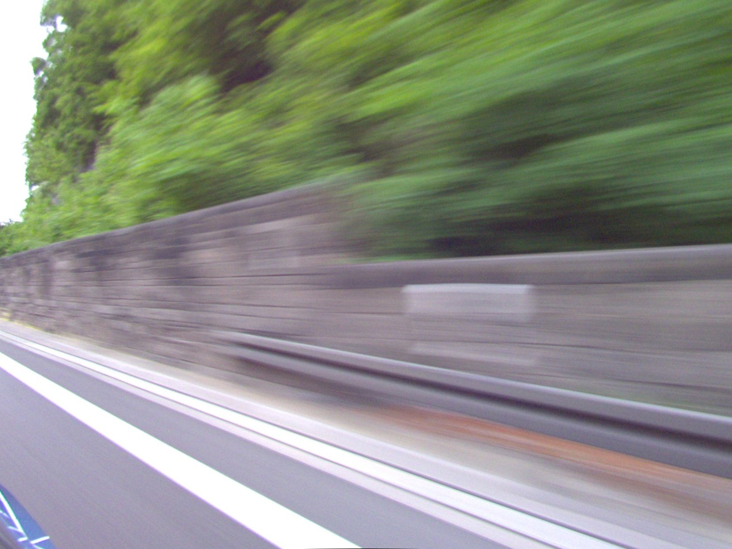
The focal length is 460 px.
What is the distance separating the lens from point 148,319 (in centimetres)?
828

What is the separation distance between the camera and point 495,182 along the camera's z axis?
5.85 meters

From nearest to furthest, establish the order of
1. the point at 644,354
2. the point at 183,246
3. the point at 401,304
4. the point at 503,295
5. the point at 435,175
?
the point at 644,354
the point at 503,295
the point at 401,304
the point at 435,175
the point at 183,246

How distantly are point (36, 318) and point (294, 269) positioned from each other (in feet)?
42.9

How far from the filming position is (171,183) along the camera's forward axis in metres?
12.0

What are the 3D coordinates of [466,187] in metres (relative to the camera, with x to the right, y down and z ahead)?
(1.61, -1.35, 7.31)

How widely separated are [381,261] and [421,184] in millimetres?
2222

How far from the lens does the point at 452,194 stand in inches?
260

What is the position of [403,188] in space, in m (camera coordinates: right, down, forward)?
(0.55, -1.23, 6.68)

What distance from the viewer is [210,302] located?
6849 millimetres

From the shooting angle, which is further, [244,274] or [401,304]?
[244,274]

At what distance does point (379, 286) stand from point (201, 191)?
299 inches

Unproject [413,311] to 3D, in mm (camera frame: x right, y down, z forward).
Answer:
(486, 367, 4640)

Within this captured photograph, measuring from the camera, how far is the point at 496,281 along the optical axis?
4.27 meters

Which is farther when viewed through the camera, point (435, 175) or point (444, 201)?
point (444, 201)

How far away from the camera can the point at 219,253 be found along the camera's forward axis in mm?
6675

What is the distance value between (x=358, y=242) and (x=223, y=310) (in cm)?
250

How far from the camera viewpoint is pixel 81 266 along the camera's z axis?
11243mm

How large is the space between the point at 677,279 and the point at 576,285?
2.39ft

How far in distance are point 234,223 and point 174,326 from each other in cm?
230

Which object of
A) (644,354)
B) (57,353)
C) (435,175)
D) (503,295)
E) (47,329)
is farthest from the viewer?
(47,329)

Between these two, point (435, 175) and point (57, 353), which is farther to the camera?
point (57, 353)

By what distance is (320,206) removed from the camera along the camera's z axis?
5263 millimetres
